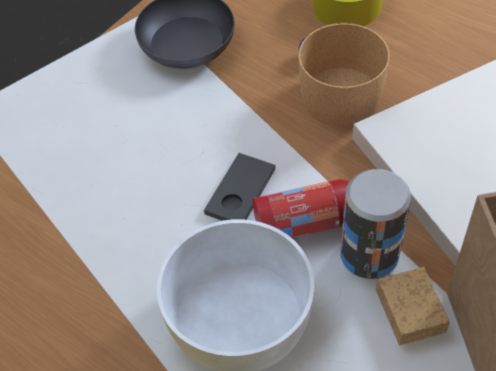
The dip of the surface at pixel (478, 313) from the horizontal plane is 90°.
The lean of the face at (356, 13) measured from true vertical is 0°.
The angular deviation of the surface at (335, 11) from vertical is 0°.
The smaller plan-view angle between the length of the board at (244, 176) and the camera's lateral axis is 65°.
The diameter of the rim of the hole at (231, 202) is 2.5 cm.
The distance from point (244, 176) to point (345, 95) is 15.5 cm.
